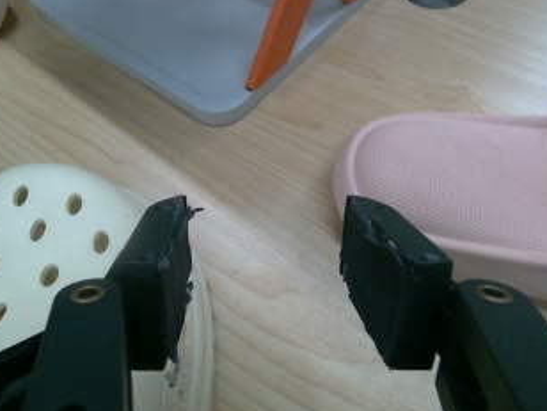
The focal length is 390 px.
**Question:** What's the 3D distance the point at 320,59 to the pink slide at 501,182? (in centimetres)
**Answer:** around 14.6 cm

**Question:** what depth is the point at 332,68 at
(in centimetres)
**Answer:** around 27.2 cm

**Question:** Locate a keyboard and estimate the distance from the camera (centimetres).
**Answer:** I can't find the keyboard in this picture.

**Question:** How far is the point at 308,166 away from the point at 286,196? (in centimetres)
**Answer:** around 2.4 cm

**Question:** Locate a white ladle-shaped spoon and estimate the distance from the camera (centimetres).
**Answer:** This photo doesn't show any white ladle-shaped spoon.

